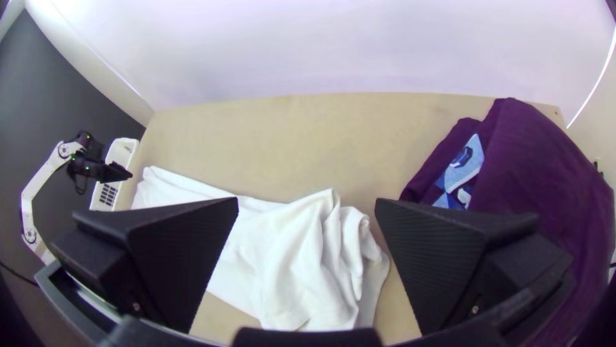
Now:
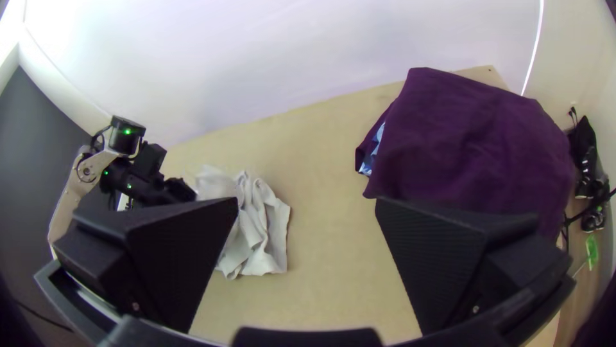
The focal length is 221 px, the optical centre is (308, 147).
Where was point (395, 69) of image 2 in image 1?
[451, 72]
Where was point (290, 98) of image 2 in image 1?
[315, 76]
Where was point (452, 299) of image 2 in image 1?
on the gripper
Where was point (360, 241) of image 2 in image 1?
[377, 300]
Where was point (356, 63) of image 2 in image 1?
[409, 53]
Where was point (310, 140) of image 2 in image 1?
[336, 145]
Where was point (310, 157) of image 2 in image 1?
[333, 169]
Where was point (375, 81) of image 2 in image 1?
[424, 80]
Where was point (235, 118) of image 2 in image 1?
[242, 86]
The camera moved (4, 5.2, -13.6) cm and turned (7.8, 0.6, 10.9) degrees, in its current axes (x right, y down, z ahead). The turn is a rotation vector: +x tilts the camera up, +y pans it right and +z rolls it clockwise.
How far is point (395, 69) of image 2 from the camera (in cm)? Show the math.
Same point in image 1: (451, 72)
Lens distortion: too large to triangulate
Depth ≈ 56.3 cm
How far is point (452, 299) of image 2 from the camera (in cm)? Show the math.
Same point in image 1: it moves with the camera, so can't triangulate
Depth ≈ 4.5 cm
